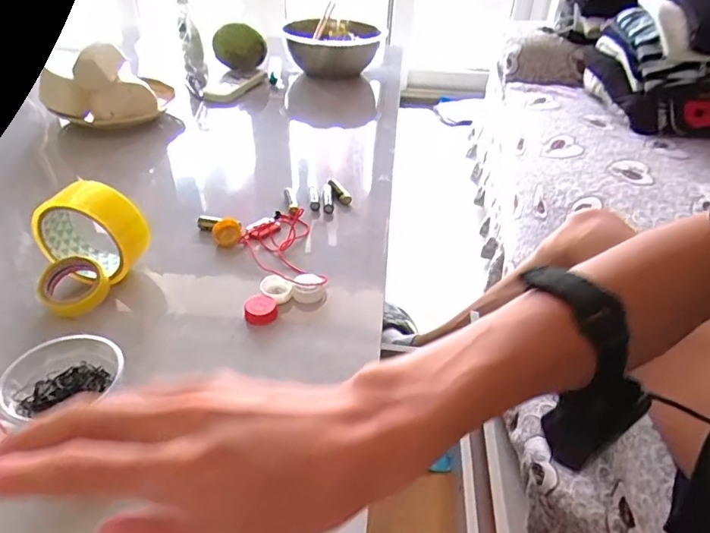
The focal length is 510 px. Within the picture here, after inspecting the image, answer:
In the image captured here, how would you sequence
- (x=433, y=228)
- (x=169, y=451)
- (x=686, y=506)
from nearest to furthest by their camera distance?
(x=169, y=451)
(x=686, y=506)
(x=433, y=228)

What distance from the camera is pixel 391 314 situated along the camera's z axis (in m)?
1.066

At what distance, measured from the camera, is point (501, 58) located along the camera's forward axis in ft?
4.589

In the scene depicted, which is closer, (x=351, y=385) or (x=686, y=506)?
(x=351, y=385)

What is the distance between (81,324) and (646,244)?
0.451 meters

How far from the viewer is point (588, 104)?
113.9cm

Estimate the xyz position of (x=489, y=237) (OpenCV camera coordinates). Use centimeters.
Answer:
(35.5, -7.7, 133.4)

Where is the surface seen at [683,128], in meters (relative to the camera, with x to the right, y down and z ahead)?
(0.653, -0.273, 1.005)

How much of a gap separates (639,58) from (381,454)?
3.545ft

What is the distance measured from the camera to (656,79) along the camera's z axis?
0.983 metres

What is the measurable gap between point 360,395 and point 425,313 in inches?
57.68

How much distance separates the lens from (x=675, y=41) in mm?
1003

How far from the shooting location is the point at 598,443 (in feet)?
0.943

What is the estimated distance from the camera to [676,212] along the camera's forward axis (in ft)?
2.555

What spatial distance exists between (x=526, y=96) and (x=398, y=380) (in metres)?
1.168

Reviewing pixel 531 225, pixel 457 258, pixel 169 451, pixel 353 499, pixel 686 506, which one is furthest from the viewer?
pixel 457 258

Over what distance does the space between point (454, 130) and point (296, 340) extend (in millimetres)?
1850

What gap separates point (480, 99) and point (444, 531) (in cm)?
175.9

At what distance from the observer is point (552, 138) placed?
105.1 centimetres

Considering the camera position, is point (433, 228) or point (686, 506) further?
point (433, 228)

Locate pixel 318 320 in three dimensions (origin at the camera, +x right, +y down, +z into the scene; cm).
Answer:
(-3.6, 5.2, 48.9)

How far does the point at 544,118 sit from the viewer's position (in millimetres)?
1119
